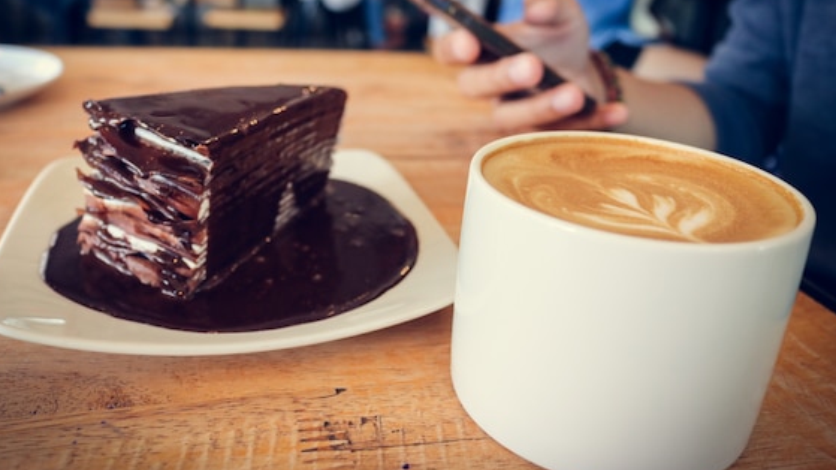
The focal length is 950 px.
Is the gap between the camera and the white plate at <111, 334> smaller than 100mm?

no

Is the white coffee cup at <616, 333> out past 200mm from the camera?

yes

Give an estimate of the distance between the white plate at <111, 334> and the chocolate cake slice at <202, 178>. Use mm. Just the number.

66

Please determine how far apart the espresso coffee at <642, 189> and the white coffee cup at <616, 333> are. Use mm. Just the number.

60

